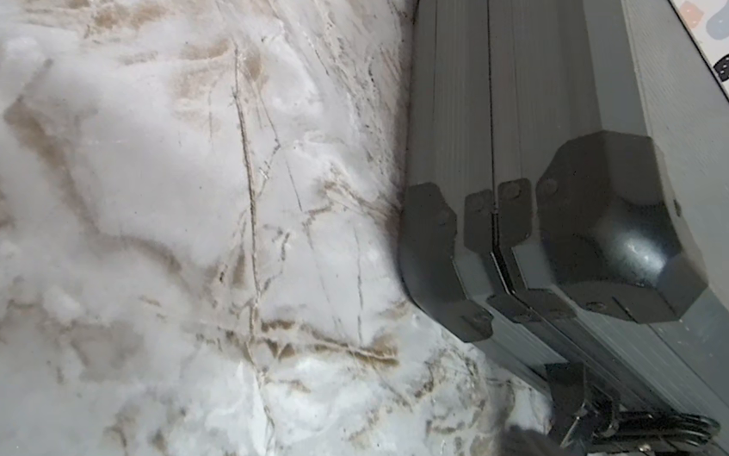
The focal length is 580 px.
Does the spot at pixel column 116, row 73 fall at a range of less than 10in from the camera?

Yes.

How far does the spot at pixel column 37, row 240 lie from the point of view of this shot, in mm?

Roughly 142mm from the viewpoint.

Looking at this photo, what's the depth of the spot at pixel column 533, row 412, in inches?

About 13.7in from the camera.

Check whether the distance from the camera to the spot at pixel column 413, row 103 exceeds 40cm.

No.

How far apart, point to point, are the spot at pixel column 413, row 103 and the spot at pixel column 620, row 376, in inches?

It comes to 5.5in.

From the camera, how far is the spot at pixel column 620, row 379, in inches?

11.6in, roughly.

